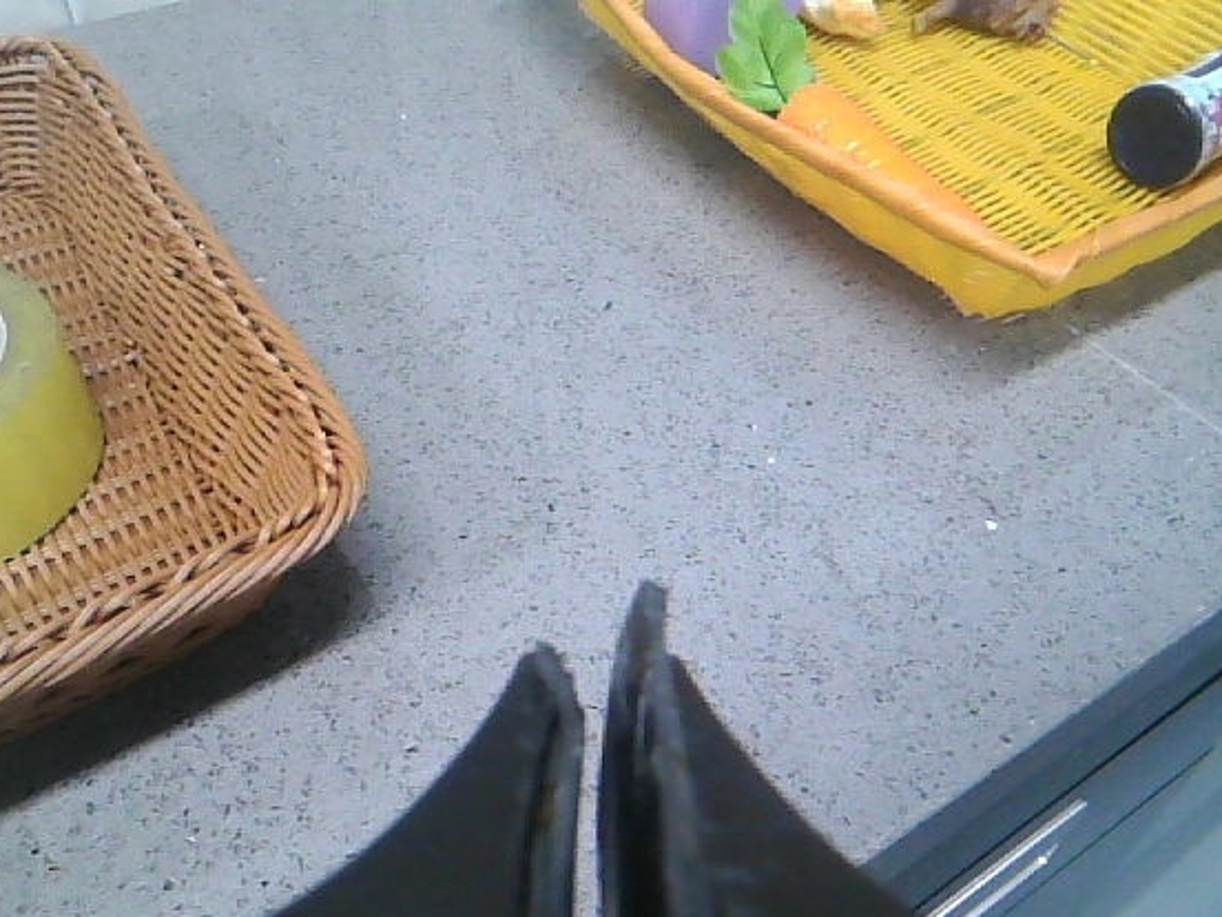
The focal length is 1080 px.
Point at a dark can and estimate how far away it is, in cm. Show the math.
Pixel: (1205, 114)
Endpoints: (1183, 71), (1221, 156)
Size in the image = sqrt((1221 - 1183)^2 + (156 - 71)^2) = 93 px
Actual size ≈ 4.1 cm
Depth = focal length * actual size / size in the image = 1080 * 4.1 / 93 = 47.6 cm
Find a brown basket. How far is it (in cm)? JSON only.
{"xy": [235, 444], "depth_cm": 36.1}
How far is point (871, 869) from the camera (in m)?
0.301
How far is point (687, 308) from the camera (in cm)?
46.3
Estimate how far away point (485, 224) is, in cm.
50.6
